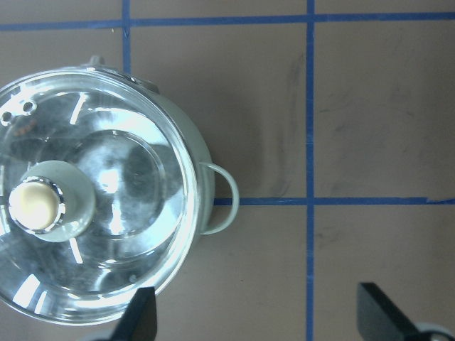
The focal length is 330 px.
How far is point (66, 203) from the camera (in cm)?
28.2
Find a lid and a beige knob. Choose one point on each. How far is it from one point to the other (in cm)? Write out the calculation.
Lid: pixel (60, 177), depth: about 29.0 cm
Beige knob: pixel (33, 200), depth: about 27.0 cm
Gap across the image: about 2.2 cm
Depth gap = 29.0 - 27.0 = 2.0 cm
Straight-line distance = sqrt(gap across the image^2 + depth gap^2) = sqrt(2.2^2 + 2.0^2) = 3.0 cm
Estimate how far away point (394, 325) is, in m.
0.107
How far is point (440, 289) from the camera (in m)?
0.445
